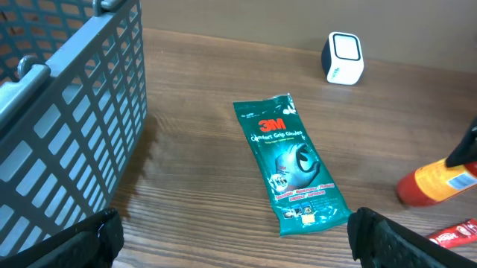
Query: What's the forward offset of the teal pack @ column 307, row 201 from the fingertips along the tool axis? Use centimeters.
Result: 23.7 centimeters forward.
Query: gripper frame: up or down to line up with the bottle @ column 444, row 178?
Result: For pointing at the bottle @ column 444, row 178, the required vertical shift in the gripper frame is down.
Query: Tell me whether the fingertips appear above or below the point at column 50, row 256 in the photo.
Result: In the photo, the fingertips are above the point at column 50, row 256.
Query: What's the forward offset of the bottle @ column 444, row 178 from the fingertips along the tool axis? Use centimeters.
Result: 22.3 centimeters forward.
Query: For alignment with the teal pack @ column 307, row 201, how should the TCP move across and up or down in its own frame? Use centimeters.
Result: The sideways and vertical offset from the gripper's axis to the teal pack @ column 307, row 201 is 11.2 centimeters to the right and 20.1 centimeters down.
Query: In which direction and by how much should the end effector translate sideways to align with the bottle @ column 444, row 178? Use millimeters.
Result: 308 millimeters to the right to line up with the bottle @ column 444, row 178.
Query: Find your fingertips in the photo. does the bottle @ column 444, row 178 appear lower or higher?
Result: The bottle @ column 444, row 178 is higher in the photo.
